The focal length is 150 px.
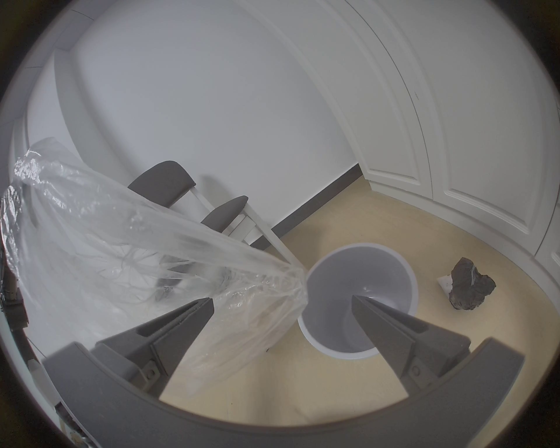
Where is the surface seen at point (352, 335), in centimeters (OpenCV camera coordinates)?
(21.1, 32.0, 34.8)

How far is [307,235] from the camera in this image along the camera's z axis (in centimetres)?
85.6

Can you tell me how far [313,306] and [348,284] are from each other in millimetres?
128

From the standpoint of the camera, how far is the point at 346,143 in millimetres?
830

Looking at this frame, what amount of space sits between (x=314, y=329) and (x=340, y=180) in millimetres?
893

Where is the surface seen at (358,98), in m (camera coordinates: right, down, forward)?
(0.267, -0.427, 0.378)

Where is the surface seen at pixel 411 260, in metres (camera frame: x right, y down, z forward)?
(0.436, 0.117, 0.391)

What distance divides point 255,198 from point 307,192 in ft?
1.053

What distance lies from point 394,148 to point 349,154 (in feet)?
1.619

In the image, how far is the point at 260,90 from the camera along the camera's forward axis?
24.97 inches

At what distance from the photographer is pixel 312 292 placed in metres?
0.328

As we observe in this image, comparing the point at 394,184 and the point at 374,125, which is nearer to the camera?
the point at 374,125

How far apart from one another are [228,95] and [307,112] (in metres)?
0.442

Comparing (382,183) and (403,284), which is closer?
(403,284)

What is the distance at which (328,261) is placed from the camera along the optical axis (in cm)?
34.3

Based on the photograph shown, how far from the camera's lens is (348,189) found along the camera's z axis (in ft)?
3.052

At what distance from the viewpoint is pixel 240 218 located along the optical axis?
0.444 metres

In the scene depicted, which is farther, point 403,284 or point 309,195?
point 309,195

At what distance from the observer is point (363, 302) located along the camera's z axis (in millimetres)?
77

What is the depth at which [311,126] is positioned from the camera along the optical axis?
761 mm

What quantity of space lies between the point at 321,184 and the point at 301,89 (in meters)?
0.584

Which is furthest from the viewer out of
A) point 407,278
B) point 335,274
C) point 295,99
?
point 295,99

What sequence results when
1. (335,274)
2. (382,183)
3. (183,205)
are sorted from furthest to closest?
(183,205) → (382,183) → (335,274)
